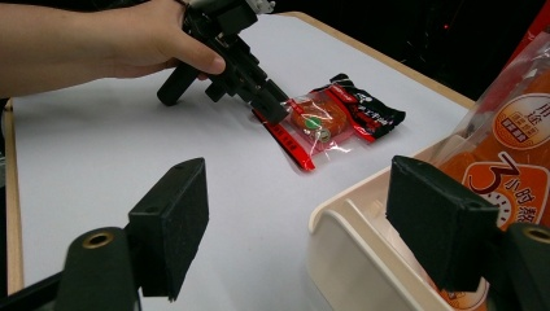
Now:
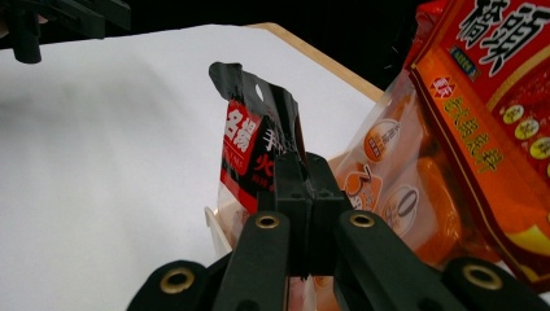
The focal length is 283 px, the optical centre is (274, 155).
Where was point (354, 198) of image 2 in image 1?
[490, 195]
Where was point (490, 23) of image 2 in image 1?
out of view
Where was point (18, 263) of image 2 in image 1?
hidden
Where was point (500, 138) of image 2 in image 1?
out of view
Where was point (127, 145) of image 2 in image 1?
[170, 138]
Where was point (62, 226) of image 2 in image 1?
hidden
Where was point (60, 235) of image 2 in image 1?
hidden
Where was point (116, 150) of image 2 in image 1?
[158, 144]
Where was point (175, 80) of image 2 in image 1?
hidden
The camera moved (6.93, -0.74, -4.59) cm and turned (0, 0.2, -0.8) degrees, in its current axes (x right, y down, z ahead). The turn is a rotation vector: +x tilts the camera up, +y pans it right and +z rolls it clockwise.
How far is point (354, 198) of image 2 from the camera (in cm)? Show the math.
In image 1: (490, 195)
Lens distortion: small
Without the rotation = (490, 195) rotated by (0, -0.2, 0.8) degrees = (488, 198)
Shift in x = 488 - 354 = 134 px
Pixels from centre = 488 - 274 = 214 px
Depth = (focal length * move right - pixels from centre * move ahead) / shift = (283 * 6.93 - 214 * (-4.59)) / 134 = (1961.19 - (-982.26)) / 134 = 2943.45 / 134 = 22.0 cm
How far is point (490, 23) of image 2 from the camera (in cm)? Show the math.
In image 1: out of view, so can't triangulate
Depth ~ 16.0 cm
